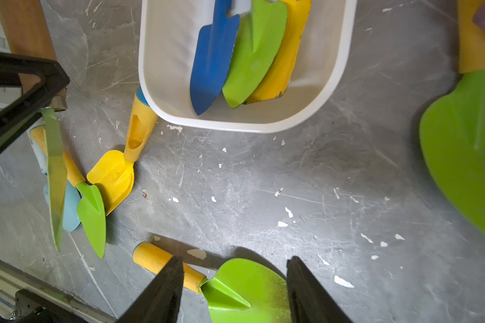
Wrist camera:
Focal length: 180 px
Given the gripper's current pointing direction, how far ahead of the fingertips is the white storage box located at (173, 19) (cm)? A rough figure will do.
Roughly 16 cm.
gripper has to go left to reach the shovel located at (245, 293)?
Nope.
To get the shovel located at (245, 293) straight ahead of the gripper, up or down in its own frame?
Down.
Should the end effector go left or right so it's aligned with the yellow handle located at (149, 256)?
Left.
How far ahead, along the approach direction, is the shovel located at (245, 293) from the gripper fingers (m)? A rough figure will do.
Roughly 0.05 m.
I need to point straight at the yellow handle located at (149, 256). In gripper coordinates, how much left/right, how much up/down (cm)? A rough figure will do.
Left 10 cm, then down 11 cm.
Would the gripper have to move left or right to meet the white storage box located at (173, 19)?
Left.
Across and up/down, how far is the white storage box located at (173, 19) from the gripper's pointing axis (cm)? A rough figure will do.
Left 6 cm, then up 13 cm.
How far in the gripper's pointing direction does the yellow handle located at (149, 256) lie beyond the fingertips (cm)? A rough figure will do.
Roughly 9 cm.
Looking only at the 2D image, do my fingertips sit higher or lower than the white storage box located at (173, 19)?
Lower.
